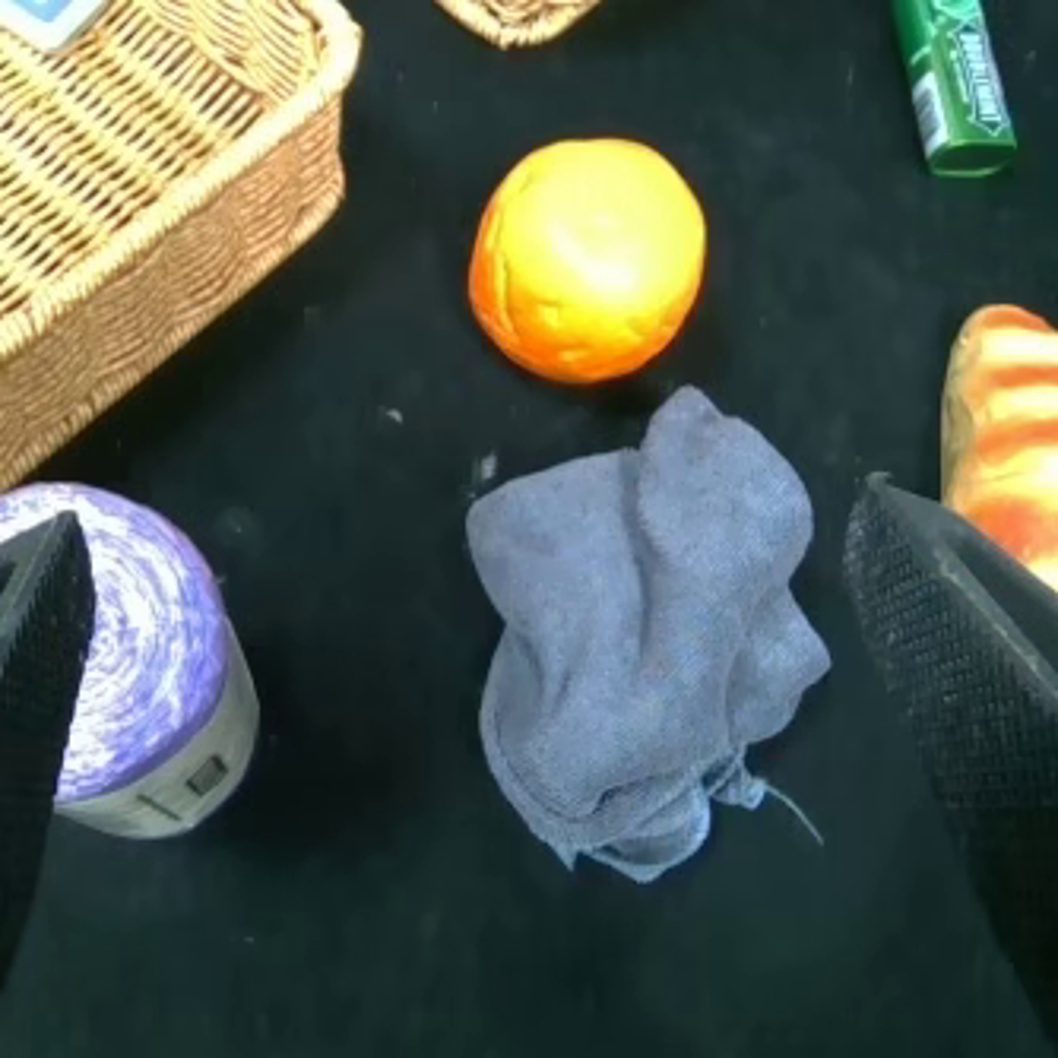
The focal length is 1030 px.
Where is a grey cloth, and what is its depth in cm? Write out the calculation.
Position in the image: (641, 543)
Endpoints: (626, 452), (675, 864)
Apparent size = √((675 - 626)² + (864 - 452)²) = 415 px
Real size ≈ 11.7 cm
Depth = focal length · real size / apparent size = 1030 · 11.7 / 415 = 29.0 cm
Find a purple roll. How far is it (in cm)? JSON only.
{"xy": [163, 733], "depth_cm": 19.3}
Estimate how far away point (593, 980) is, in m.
0.29
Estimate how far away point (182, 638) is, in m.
0.20
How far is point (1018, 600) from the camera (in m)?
0.10
